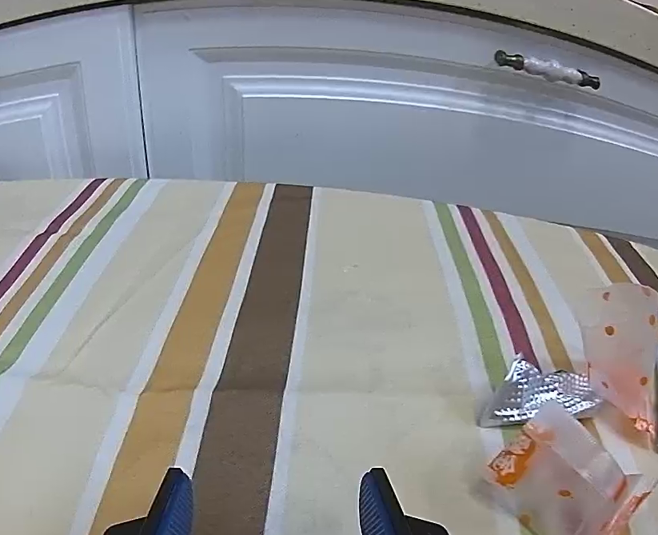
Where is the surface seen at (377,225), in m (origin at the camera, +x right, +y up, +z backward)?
(0.034, 0.029, -0.344)

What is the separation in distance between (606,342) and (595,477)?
73mm

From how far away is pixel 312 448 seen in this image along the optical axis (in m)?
0.182

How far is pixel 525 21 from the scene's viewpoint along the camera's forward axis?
40.0 centimetres

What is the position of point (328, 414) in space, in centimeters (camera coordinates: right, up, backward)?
(0.0, -6.0, -19.7)

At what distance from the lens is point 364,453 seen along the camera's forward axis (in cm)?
18.1

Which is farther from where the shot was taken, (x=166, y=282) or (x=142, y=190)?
(x=142, y=190)

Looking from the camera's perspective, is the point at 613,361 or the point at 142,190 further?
the point at 142,190

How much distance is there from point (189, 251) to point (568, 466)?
0.241 metres

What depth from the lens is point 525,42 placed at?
41.9cm

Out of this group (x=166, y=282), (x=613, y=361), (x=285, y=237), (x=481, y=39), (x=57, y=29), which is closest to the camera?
(x=613, y=361)

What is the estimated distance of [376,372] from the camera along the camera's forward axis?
221 millimetres

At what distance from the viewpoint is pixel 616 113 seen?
0.468m

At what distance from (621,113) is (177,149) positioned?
47.9 centimetres

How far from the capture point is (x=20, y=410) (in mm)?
179

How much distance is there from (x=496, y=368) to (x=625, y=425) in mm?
73

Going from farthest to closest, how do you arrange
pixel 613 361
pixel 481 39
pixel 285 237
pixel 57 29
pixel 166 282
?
1. pixel 481 39
2. pixel 57 29
3. pixel 285 237
4. pixel 166 282
5. pixel 613 361

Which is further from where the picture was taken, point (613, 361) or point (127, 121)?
point (127, 121)

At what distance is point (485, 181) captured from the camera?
1.664 ft

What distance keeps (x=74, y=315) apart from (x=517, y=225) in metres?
0.322

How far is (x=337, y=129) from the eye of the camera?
0.467 meters

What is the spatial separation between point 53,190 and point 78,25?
0.156 meters

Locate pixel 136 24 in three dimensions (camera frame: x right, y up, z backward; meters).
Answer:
(-0.164, 0.229, -0.387)
